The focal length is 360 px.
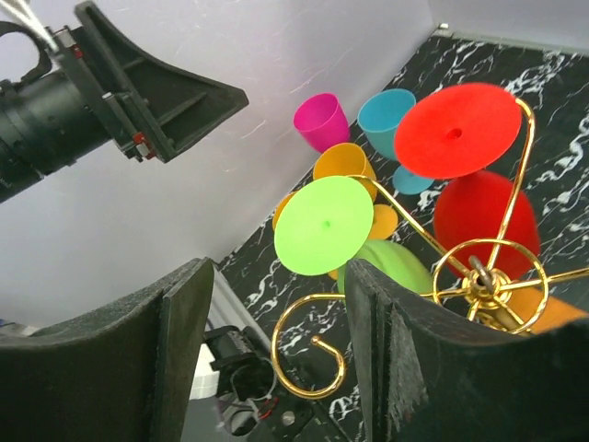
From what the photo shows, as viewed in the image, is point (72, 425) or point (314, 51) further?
point (314, 51)

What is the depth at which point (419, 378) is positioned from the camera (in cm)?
7.0

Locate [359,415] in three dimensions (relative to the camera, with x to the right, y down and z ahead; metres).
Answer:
(0.088, 0.261, 0.492)

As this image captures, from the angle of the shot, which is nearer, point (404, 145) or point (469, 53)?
point (404, 145)

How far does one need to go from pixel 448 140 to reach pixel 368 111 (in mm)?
343

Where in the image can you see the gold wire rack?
(479, 277)

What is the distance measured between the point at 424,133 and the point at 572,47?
581mm

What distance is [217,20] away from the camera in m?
0.568

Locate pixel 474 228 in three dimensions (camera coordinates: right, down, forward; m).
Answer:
(0.137, 0.003, 0.276)

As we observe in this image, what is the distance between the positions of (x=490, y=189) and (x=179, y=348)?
244 mm

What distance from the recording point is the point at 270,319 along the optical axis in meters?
0.641

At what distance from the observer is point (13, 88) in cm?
23.0

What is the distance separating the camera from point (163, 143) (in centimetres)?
24.1

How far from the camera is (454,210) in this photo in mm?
286

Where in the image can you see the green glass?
(324,226)

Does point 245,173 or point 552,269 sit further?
point 245,173

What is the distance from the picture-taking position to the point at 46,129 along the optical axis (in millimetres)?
233

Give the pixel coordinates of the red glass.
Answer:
[457,116]

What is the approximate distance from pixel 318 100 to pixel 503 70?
0.349 meters

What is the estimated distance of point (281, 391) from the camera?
55.8 cm
